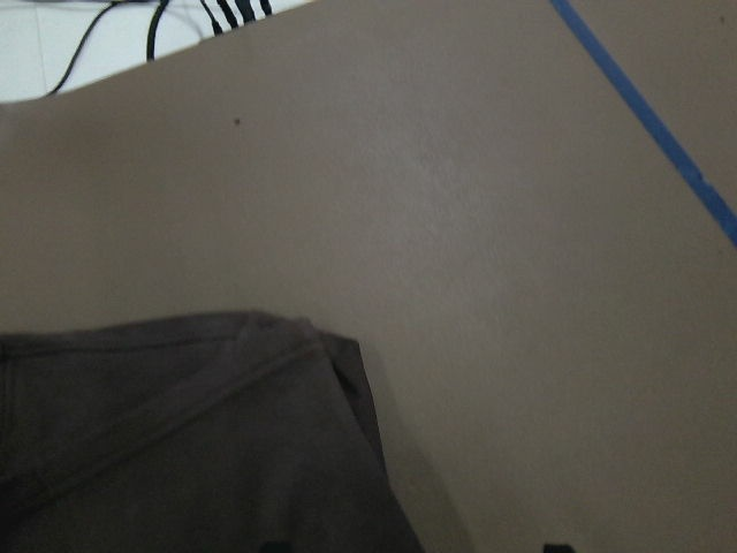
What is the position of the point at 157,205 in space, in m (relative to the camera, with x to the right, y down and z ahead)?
(-0.124, -0.040, 0.309)

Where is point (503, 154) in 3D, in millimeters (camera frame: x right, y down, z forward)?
(74, -66, 295)

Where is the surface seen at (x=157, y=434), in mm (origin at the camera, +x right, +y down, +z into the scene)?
(-101, 76, 254)

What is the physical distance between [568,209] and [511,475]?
13.7 cm

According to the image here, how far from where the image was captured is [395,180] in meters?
0.297

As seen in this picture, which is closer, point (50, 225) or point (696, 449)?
point (696, 449)

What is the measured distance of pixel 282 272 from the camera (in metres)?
0.282

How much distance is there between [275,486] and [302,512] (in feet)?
0.053

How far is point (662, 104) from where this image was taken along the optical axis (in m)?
0.296

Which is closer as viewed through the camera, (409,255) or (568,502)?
(568,502)

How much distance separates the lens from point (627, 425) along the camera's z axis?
232 mm

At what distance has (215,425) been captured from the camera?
0.250 metres

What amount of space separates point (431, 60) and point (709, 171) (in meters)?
0.168

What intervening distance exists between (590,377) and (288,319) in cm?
14.6

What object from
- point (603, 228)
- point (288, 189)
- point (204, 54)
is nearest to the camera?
point (603, 228)

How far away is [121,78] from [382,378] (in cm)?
26.9

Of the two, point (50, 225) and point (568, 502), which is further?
point (50, 225)

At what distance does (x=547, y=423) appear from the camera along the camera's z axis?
0.237 meters

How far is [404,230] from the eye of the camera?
28.3cm

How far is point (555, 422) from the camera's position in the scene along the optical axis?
0.236 meters

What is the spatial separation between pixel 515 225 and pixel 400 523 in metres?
0.154

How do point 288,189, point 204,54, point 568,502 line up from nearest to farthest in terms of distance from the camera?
point 568,502 → point 288,189 → point 204,54

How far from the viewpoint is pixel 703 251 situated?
260mm
